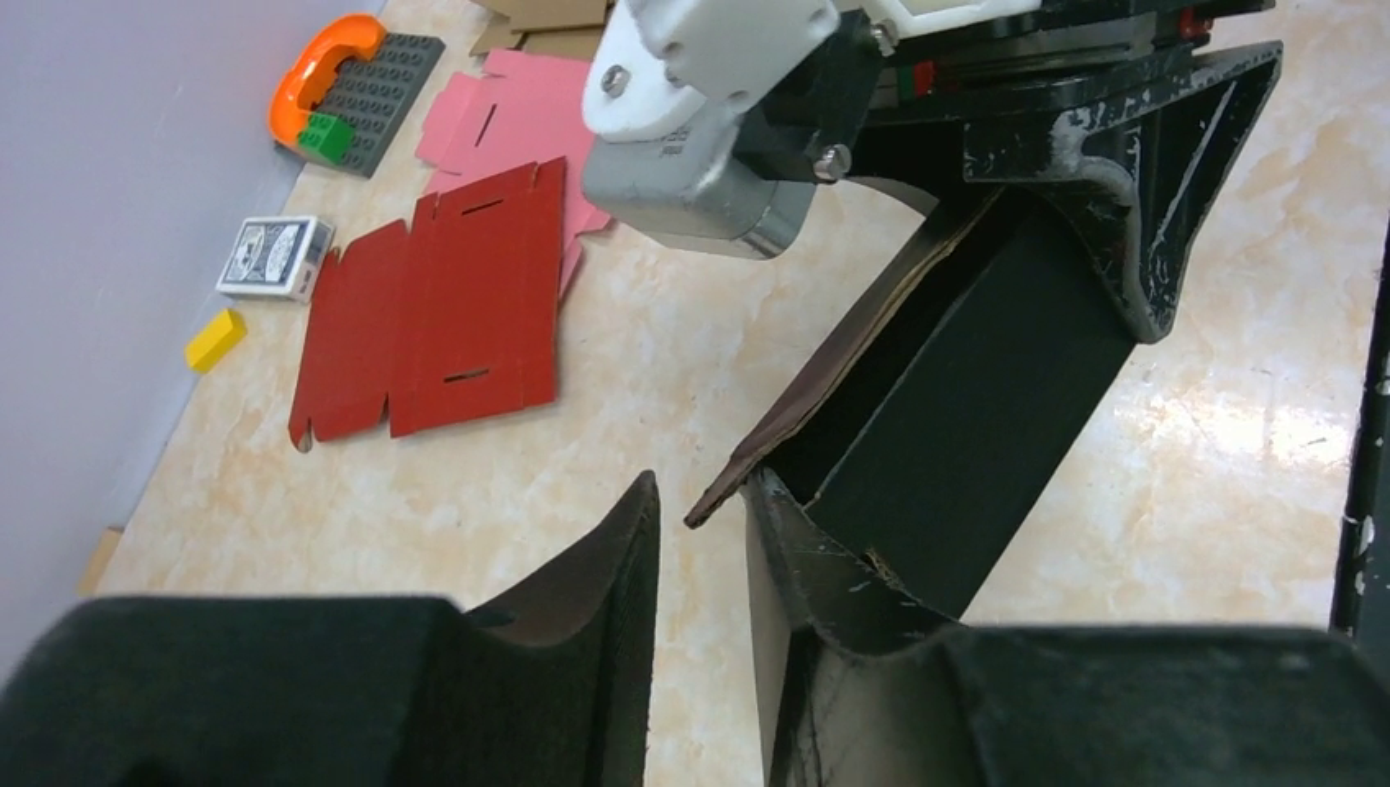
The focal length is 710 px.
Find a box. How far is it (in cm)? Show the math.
Location: (282, 241)
Opposite edges: (261, 297), (291, 217)
Span in the image = √((291 − 261)² + (297 − 217)²) = 85 px
Physical span ≈ 6.6 cm
Depth = focal length × physical span ÷ span in the image = 710 × 6.6 ÷ 85 = 55.1 cm
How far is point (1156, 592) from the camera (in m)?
0.28
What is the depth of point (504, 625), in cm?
7.0
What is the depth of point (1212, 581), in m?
0.27
